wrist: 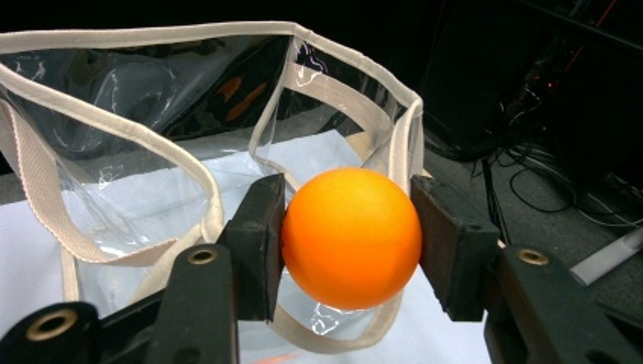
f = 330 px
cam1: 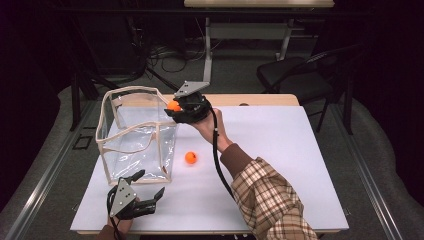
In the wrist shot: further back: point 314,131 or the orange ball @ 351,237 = point 314,131
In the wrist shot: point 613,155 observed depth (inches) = 48.5
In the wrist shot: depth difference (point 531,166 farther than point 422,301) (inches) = 50.9
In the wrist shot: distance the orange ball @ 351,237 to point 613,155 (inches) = 62.7
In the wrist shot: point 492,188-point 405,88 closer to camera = point 405,88
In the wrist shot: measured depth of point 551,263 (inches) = 2.5
